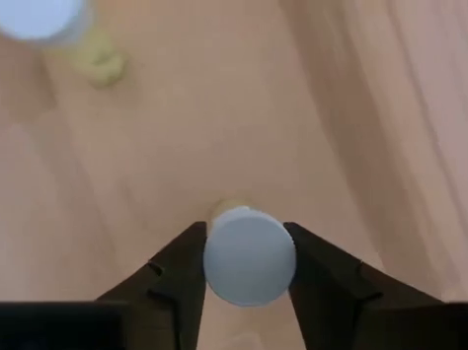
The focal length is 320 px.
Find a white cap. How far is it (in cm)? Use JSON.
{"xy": [250, 257], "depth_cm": 8.8}
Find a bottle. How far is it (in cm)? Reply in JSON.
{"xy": [52, 24], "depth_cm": 8.5}
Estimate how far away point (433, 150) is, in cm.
15.8
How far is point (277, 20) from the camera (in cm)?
15.0
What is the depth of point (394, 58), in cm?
15.5
